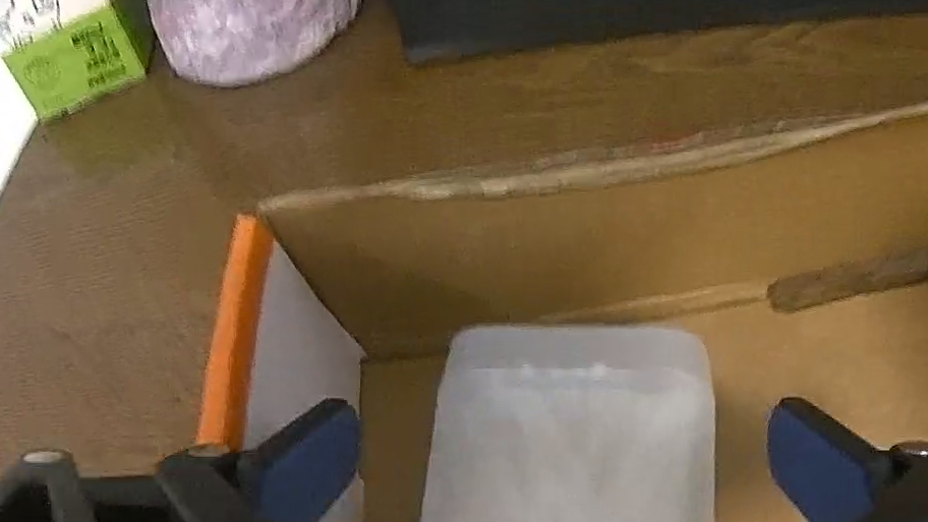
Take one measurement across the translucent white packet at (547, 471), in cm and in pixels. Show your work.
Real span ≈ 6.5 cm
Endpoints: (427, 469), (715, 474)
Apparent span = √((715 - 427)² + (474 - 469)²) = 288 px
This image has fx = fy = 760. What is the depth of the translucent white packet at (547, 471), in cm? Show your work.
Distance = focal length × real span / apparent span = 760 × 6.5 / 288 = 17.2 cm
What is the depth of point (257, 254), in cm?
16.9
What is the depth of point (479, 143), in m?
0.29
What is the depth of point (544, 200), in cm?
18.7
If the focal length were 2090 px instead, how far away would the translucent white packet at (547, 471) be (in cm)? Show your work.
Distance = focal length × real span / apparent span = 2090 × 6.5 / 288 = 47.2 cm
